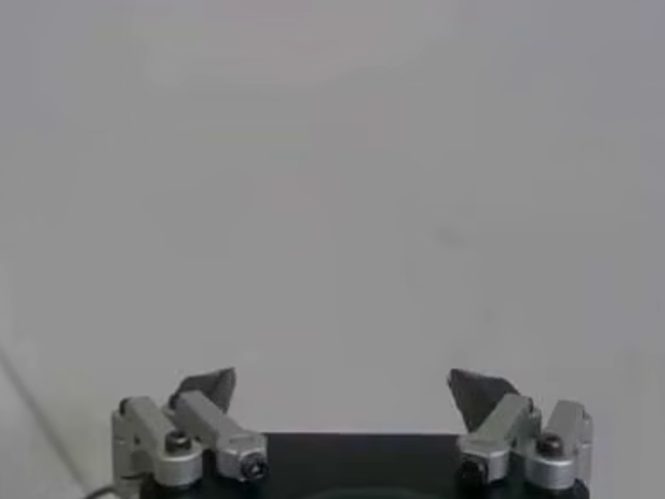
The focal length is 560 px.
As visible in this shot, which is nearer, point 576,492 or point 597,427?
point 576,492

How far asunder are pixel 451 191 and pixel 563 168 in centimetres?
6.3

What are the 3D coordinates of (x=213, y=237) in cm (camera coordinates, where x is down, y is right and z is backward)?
(-1.0, -9.8, -46.0)

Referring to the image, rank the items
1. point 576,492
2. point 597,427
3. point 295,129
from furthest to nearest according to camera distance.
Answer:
point 295,129 > point 597,427 > point 576,492

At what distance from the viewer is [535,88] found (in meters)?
0.30

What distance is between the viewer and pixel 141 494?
136 millimetres

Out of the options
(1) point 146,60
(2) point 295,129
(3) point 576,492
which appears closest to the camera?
(3) point 576,492

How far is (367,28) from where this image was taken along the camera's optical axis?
14.29 inches

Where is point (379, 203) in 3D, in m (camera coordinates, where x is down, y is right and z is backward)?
(-0.030, 0.030, -0.362)

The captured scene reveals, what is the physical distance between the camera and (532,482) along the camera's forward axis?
0.15 m

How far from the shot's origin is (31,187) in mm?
660

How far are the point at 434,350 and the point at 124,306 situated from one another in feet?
1.13

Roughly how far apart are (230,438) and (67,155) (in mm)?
554

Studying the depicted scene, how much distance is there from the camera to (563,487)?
0.14m

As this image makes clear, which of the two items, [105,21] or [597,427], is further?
[105,21]

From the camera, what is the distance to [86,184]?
589 mm

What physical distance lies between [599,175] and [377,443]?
0.20 metres

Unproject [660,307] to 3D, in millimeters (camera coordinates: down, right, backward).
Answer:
(28, 159, -275)

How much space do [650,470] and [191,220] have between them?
14.42 inches

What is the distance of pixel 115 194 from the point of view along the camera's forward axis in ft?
1.81

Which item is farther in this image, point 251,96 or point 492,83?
point 251,96

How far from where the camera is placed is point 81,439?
0.62 m

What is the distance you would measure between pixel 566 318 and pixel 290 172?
0.21 metres
